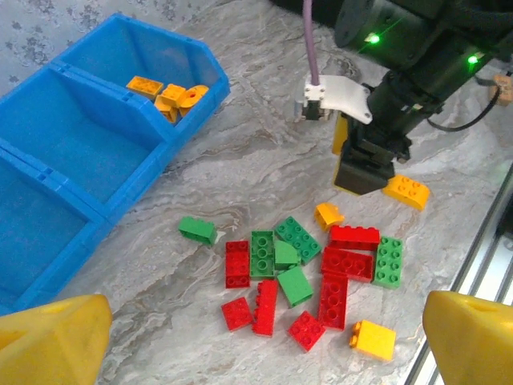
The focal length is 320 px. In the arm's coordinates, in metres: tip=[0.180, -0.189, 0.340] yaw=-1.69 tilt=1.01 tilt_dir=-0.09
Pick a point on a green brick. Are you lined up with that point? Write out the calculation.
Green brick: pixel (289, 230)
Where the gripper would land if lowered straight down: (280, 370)
Error right in the image ≈ 0.018 m
Error up in the image ≈ 0.169 m
Image right, in the arm's axes = (cos(yaw), sin(yaw)) = (cos(-1.69), sin(-1.69)) = (-0.119, -0.993)
Image up, in the arm's axes = (-sin(yaw), cos(yaw)) = (0.993, -0.119)
Move = error right * image right + error up * image up = 0.018 * (-0.119, -0.993) + 0.169 * (0.993, -0.119) = (0.166, -0.038) m
New position = tip + move = (0.180, -0.189) + (0.166, -0.038) = (0.346, -0.227) m
Distance to move = sqrt(0.166^2 + (-0.038)^2) = 0.170 m
Lined up (within 0.02 m)? 0.170 >= 0.02, so no
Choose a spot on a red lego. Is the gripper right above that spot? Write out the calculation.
Red lego: pixel (307, 329)
Where the gripper would land if lowered straight down: (280, 370)
Error right in the image ≈ 0.032 m
Error up in the image ≈ 0.039 m
Image right, in the arm's axes = (cos(yaw), sin(yaw)) = (cos(-1.69), sin(-1.69)) = (-0.119, -0.993)
Image up, in the arm's axes = (-sin(yaw), cos(yaw)) = (0.993, -0.119)
Move = error right * image right + error up * image up = 0.032 * (-0.119, -0.993) + 0.039 * (0.993, -0.119) = (0.035, -0.036) m
New position = tip + move = (0.180, -0.189) + (0.035, -0.036) = (0.215, -0.225) m
Distance to move = sqrt(0.035^2 + (-0.036)^2) = 0.050 m
Lined up (within 0.02 m)? 0.050 >= 0.02, so no
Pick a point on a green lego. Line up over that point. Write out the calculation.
Green lego: pixel (389, 256)
Where the gripper would land if lowered straight down: (280, 370)
Error right in the image ≈ 0.147 m
Error up in the image ≈ 0.130 m
Image right, in the arm's axes = (cos(yaw), sin(yaw)) = (cos(-1.69), sin(-1.69)) = (-0.119, -0.993)
Image up, in the arm's axes = (-sin(yaw), cos(yaw)) = (0.993, -0.119)
Move = error right * image right + error up * image up = 0.147 * (-0.119, -0.993) + 0.130 * (0.993, -0.119) = (0.112, -0.161) m
New position = tip + move = (0.180, -0.189) + (0.112, -0.161) = (0.292, -0.350) m
Distance to move = sqrt(0.112^2 + (-0.161)^2) = 0.196 m
Lined up before the move (within 0.02 m)? 0.196 >= 0.02, so no
